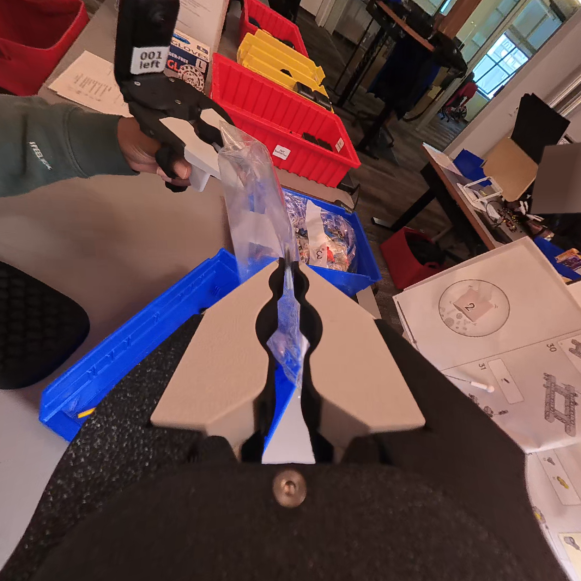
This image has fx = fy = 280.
viewer distance to point [7, 377]	32.0 cm
point [408, 212] compared to point [82, 140], nearer	Point [82, 140]
point [215, 187] behind point [325, 380] (depth)	60.7 cm
